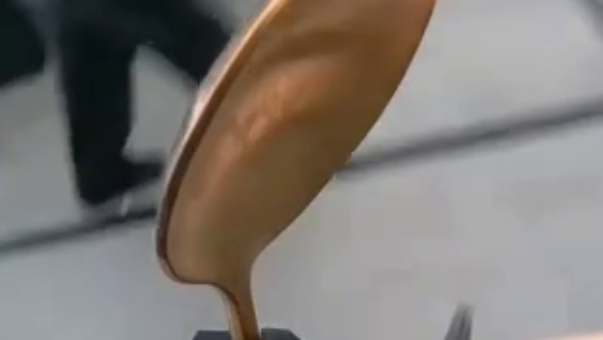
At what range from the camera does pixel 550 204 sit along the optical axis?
166.5 cm

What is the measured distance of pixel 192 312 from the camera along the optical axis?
1489 mm

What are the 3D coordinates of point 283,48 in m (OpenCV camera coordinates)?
(-0.003, -0.019, 0.102)

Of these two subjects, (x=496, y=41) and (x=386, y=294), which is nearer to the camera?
(x=386, y=294)

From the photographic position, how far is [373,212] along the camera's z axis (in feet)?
5.735

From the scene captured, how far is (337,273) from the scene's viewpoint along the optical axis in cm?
161.9

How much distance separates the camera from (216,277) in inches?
4.02

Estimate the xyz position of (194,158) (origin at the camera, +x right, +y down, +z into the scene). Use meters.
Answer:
(-0.017, -0.002, 0.097)

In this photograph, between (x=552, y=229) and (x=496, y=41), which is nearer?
(x=552, y=229)

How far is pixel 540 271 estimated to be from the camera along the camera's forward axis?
153.2 cm

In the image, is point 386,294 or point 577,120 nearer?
point 386,294

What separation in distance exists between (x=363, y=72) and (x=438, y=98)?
1945 millimetres

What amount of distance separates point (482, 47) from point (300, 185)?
2142 millimetres

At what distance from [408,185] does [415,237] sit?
18.6 cm

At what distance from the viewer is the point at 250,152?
104 mm

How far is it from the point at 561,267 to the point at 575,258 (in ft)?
0.140

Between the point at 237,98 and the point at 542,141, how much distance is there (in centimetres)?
184.2

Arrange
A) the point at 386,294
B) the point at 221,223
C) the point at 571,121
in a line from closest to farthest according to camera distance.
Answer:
the point at 221,223 < the point at 386,294 < the point at 571,121

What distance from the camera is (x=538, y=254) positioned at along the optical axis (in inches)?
61.66

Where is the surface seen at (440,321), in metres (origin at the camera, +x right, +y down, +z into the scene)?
(0.314, 0.351, 1.472)

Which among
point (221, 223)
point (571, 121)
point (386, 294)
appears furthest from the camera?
point (571, 121)

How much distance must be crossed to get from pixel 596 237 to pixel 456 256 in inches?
12.20

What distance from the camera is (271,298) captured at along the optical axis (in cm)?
159.4
